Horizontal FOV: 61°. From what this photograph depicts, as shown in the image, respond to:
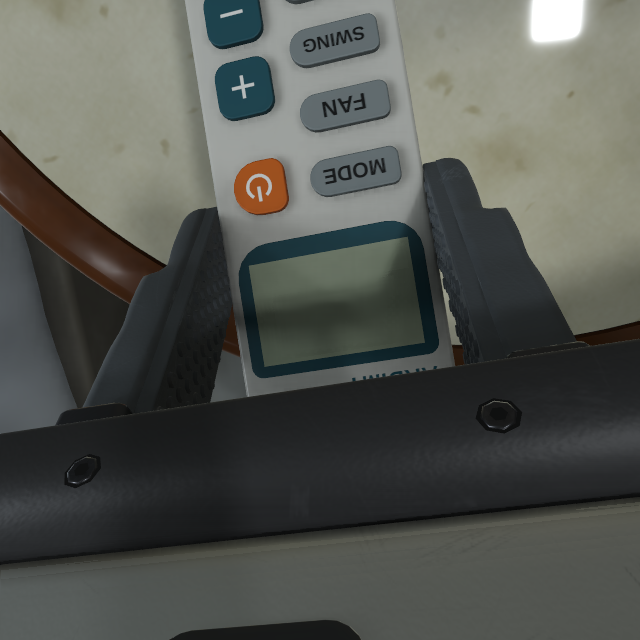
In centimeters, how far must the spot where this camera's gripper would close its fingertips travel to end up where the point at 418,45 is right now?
11.7

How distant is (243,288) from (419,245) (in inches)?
1.85

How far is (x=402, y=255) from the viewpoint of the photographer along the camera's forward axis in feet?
0.446

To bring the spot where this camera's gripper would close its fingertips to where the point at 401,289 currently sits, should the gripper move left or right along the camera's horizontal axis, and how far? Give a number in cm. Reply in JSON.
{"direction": "right", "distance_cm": 1.9}

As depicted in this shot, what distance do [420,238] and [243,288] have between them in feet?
0.156

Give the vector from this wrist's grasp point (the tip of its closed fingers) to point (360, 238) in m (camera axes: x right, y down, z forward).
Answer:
(0.009, 0.008, -0.012)

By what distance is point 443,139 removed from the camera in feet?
0.766

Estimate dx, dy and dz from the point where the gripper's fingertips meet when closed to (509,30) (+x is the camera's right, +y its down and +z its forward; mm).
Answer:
(75, -88, 67)

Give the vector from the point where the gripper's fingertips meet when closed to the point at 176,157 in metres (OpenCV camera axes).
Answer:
(-0.067, -0.046, 0.096)

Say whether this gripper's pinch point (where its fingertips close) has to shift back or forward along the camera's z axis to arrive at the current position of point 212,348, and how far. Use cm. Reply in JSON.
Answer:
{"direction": "back", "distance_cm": 2.7}

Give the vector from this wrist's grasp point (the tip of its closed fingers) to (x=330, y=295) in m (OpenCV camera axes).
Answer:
(0.001, 0.022, -0.011)

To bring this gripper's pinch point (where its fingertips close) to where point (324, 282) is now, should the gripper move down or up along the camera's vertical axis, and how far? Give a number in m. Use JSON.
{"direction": "down", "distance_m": 0.019}

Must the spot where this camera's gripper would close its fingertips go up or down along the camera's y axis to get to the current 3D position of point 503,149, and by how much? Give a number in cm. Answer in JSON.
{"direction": "up", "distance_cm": 4.5}

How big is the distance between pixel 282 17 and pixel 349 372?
3.71 inches

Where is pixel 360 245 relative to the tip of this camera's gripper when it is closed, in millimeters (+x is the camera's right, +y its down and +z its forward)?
(9, 10, -12)

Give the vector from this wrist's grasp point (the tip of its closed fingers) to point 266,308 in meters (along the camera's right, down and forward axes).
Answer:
(-0.016, 0.026, -0.008)

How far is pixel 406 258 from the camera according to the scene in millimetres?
136

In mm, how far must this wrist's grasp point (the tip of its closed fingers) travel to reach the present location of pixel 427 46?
118

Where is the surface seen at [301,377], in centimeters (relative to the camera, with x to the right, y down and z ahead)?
(-0.5, 1.5, 14.1)

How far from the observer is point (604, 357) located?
62mm
